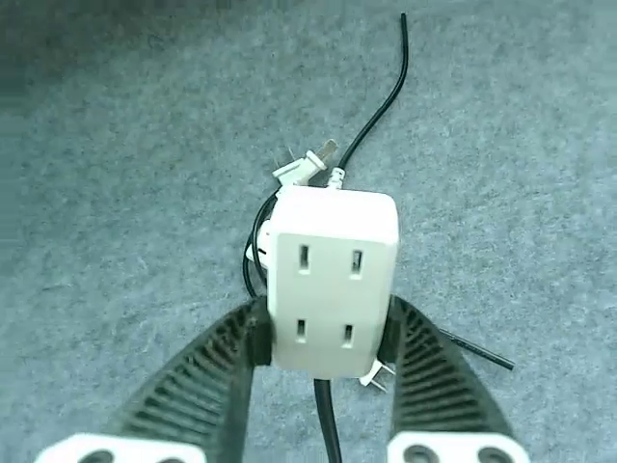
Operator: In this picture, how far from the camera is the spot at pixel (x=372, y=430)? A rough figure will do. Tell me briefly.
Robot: The spot at pixel (x=372, y=430) has a depth from the camera of 29 cm.
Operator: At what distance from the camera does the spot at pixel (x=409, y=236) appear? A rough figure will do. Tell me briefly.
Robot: Measured from the camera, the spot at pixel (x=409, y=236) is 30 cm away.
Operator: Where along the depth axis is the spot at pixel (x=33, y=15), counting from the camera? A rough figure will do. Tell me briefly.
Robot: Along the camera's viewing axis, the spot at pixel (x=33, y=15) is 33 cm out.
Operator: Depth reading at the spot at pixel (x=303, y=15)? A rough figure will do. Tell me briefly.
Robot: The depth of the spot at pixel (x=303, y=15) is 31 cm.
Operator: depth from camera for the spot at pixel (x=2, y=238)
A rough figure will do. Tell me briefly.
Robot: Along the camera's viewing axis, the spot at pixel (x=2, y=238) is 32 cm out.
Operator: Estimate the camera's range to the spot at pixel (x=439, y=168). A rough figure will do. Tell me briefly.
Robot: The camera sees the spot at pixel (x=439, y=168) at a depth of 30 cm.
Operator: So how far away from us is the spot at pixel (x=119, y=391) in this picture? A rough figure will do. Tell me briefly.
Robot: The spot at pixel (x=119, y=391) is at a depth of 31 cm.
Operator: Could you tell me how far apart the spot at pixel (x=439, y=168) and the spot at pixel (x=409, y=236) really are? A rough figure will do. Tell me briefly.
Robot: Straight-line distance, the spot at pixel (x=439, y=168) to the spot at pixel (x=409, y=236): 5 cm.
